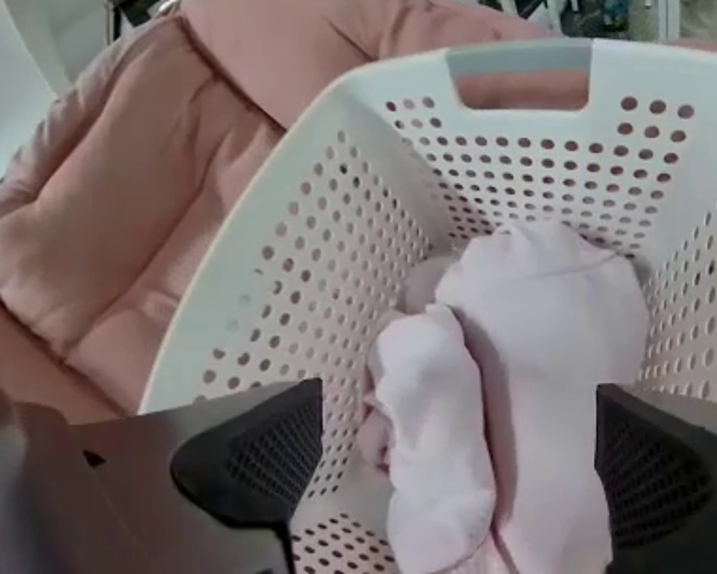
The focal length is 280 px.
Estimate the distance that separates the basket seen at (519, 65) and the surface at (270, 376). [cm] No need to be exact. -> 23 cm
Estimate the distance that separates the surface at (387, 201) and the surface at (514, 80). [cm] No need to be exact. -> 13 cm
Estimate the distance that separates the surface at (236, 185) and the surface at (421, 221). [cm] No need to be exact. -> 19 cm
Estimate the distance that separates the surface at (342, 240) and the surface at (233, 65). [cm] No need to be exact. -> 25 cm
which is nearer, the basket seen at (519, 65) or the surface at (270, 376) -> the basket seen at (519, 65)
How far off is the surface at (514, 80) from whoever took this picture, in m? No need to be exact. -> 0.12 m
